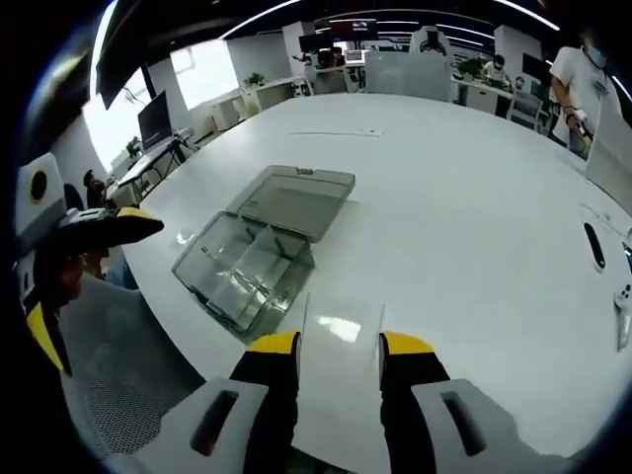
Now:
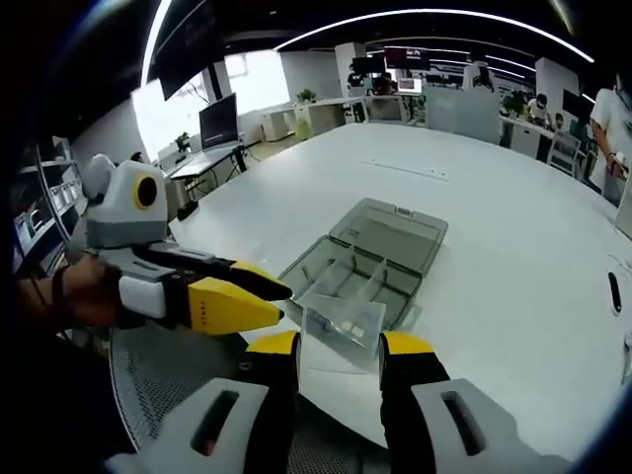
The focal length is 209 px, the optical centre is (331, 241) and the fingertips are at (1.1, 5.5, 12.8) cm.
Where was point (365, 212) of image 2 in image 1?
[273, 181]
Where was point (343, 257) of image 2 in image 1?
[239, 230]
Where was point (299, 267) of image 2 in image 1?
[198, 247]
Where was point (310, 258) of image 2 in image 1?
[207, 237]
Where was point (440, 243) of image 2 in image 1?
[345, 198]
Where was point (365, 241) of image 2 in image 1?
[264, 210]
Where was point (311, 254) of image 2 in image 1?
[208, 233]
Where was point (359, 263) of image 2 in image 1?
[255, 233]
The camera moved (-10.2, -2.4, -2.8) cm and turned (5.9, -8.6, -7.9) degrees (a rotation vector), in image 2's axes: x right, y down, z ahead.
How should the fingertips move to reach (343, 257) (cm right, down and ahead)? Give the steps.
Match in image 1: (239, 230)
Lens distortion: too large to triangulate
Estimated depth ≈ 27.9 cm
Right of the camera = (x - centre x) * depth / focal length = (343 - 331) * 27.9 / 209 = 1.6 cm
Down from the camera = (y - centre y) * depth / focal length = (257 - 241) * 27.9 / 209 = 2.1 cm
Offset = (right, down, depth) - fingertips = (1.6, 2.1, 27.9) - (1.1, 5.5, 12.8) = (0.5, -3.4, 15.1) cm
Between the fingers? no
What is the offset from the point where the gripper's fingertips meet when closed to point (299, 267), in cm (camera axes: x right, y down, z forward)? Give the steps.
Match in image 1: (198, 247)
Lens distortion: too large to triangulate
Estimated depth ≈ 30.0 cm
Right of the camera = (x - centre x) * depth / focal length = (299 - 331) * 30.0 / 209 = -4.6 cm
Down from the camera = (y - centre y) * depth / focal length = (267 - 241) * 30.0 / 209 = 3.7 cm
Offset = (right, down, depth) - fingertips = (-4.6, 3.7, 30.0) - (1.1, 5.5, 12.8) = (-5.7, -1.8, 17.2) cm
Between the fingers? no
